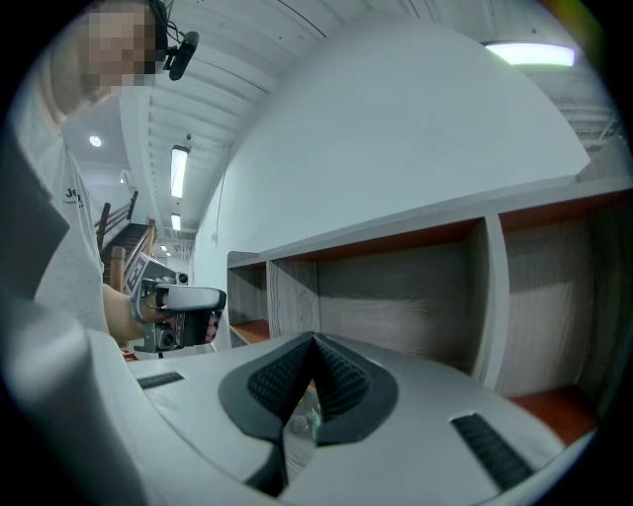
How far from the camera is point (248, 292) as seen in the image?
20.67 inches

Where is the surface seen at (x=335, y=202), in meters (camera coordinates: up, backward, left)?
(0.118, -0.350, -0.048)

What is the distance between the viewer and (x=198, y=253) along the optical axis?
7.745 ft

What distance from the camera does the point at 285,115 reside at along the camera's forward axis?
0.59 meters

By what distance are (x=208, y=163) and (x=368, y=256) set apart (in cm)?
243.7

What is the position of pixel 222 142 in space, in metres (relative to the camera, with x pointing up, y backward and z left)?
(1.309, -1.388, 1.145)

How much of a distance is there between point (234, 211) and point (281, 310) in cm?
85.9

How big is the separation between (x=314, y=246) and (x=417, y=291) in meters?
0.18

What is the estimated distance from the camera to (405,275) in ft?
0.72

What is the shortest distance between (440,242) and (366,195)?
0.578 feet

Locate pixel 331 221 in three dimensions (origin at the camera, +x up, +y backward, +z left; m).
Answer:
(0.069, -0.355, -0.038)

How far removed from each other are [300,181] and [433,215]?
426mm

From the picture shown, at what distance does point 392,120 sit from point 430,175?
0.17 meters

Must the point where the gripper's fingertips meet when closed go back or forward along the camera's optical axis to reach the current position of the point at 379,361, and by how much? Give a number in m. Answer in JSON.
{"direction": "back", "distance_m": 0.044}

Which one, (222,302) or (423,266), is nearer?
(222,302)

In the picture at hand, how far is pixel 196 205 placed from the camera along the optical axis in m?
2.53

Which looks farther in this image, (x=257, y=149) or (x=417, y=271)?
(x=257, y=149)

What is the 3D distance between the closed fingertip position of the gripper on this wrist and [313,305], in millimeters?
244

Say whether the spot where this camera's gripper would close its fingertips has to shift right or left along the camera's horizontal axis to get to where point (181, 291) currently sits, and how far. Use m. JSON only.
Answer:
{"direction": "left", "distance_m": 0.160}

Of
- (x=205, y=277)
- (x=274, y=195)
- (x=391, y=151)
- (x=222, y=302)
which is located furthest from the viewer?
(x=205, y=277)

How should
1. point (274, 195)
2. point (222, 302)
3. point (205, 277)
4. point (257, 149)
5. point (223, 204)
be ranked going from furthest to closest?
point (205, 277), point (223, 204), point (257, 149), point (274, 195), point (222, 302)

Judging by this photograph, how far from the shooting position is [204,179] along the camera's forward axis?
1906 mm

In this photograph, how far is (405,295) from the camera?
217 mm

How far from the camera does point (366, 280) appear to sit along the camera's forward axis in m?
0.27

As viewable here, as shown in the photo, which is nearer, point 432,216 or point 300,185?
point 432,216

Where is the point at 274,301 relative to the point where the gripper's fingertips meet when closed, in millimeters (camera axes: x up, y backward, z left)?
(-47, -166, 74)

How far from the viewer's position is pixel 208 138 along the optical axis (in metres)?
1.27
